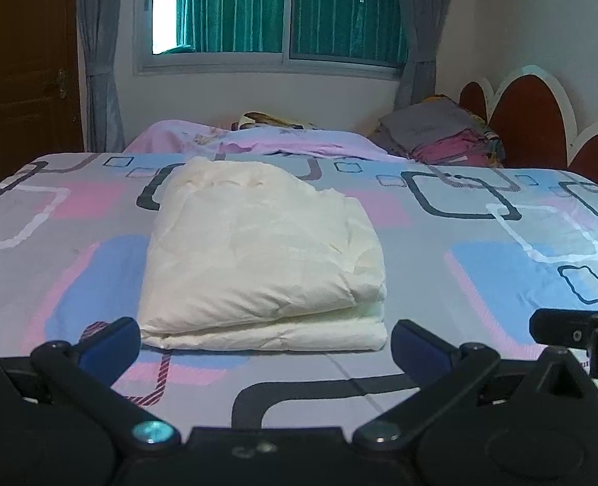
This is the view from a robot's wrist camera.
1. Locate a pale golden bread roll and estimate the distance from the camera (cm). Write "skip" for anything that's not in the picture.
skip
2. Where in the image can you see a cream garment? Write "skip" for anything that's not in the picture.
(261,262)
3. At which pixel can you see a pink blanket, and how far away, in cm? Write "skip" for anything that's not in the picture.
(277,141), 109.8 cm
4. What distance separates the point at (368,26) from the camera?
Depth: 199.6 cm.
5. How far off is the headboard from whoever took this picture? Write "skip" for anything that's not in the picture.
Estimated at 156.9 cm.
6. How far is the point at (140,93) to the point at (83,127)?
Best guess: 39.3 cm.
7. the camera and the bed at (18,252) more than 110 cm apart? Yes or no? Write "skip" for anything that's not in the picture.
No
